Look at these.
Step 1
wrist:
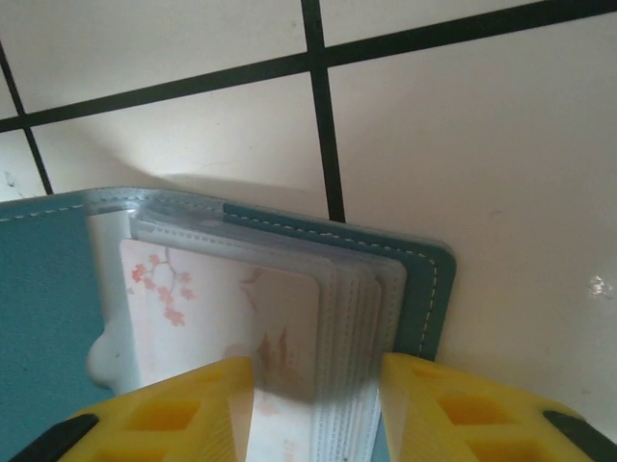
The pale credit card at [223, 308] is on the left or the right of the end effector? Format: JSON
{"estimate": "left"}
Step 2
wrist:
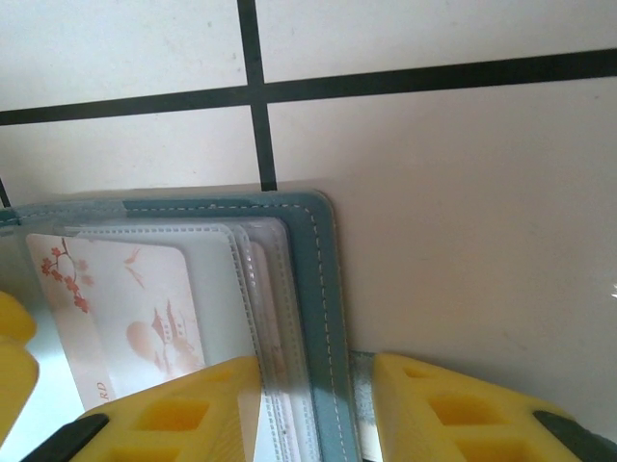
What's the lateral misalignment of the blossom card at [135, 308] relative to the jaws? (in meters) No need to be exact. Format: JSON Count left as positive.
{"left_m": 0.05}
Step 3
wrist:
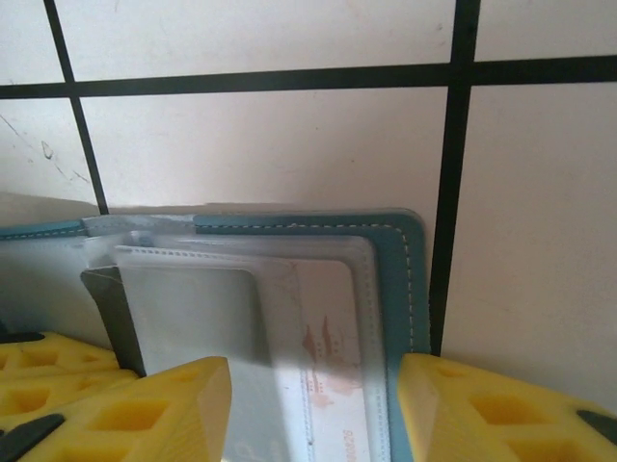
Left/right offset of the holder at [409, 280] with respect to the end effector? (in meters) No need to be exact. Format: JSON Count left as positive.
{"left_m": -0.02}
